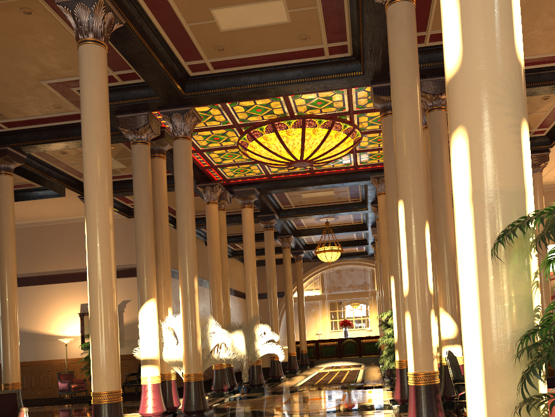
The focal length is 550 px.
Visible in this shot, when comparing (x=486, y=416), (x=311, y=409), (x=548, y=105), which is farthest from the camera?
(x=548, y=105)

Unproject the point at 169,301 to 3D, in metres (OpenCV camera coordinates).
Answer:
(-2.20, 1.88, 11.26)

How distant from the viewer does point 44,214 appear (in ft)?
64.6

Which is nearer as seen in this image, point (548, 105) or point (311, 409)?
point (311, 409)

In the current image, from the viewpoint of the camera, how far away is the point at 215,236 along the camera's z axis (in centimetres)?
1550

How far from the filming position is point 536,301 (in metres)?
2.31

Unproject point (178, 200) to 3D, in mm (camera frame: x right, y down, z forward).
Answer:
(-1860, -118, 10730)

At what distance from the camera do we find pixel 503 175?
2402 mm

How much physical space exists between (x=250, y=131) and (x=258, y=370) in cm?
669

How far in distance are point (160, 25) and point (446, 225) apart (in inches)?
222

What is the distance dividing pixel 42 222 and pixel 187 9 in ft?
46.4

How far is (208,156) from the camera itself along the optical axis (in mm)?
14560

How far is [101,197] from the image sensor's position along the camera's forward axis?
7.25 metres

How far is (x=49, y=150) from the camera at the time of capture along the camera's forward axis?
41.9 feet

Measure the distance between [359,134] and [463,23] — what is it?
1083 cm

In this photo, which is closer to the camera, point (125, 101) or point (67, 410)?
point (125, 101)

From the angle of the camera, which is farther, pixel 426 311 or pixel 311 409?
pixel 311 409

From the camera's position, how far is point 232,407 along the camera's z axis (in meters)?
11.9

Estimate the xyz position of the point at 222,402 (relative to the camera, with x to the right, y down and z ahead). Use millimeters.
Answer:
(-1319, 4744, 13147)

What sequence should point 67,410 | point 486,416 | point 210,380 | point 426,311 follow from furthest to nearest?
point 210,380, point 67,410, point 426,311, point 486,416

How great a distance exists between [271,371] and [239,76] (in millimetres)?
11235

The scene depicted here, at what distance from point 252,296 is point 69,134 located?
6393 millimetres

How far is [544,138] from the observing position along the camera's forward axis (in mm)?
14417
